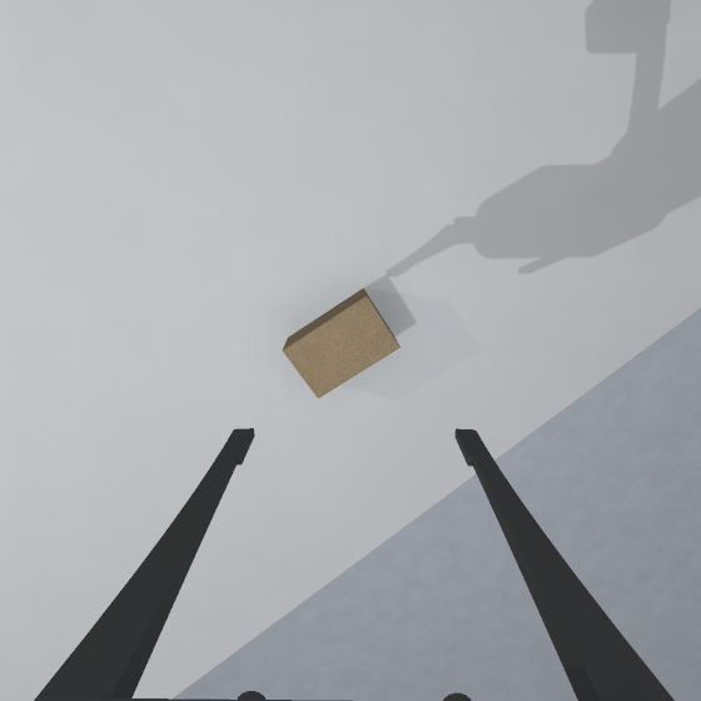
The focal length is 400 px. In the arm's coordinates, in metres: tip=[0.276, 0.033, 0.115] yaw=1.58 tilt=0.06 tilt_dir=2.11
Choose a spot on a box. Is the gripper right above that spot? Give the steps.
Box: pixel (341, 343)
Spot straight below the gripper: (345, 345)
Gap right in the image ≈ -0.004 m
Gap up in the image ≈ 0.002 m
Image right, in the arm's axes = (cos(yaw), sin(yaw)) = (cos(1.58), sin(1.58)) = (-0.009, 1.000)
Image up, in the arm's axes = (-sin(yaw), cos(yaw)) = (-1.000, -0.009)
Move = gap right × image right + gap up × image up = -0.004 × (-0.009, 1.000) + 0.002 × (-1.000, -0.009) = (-0.002, -0.004) m
New position = tip + move = (0.276, 0.033) + (-0.002, -0.004) = (0.274, 0.029) m
Length of the move = √((-0.002)² + (-0.004)²) = 0.004 m
Lined up (within 0.02 m)? 0.004 < 0.02, so yes
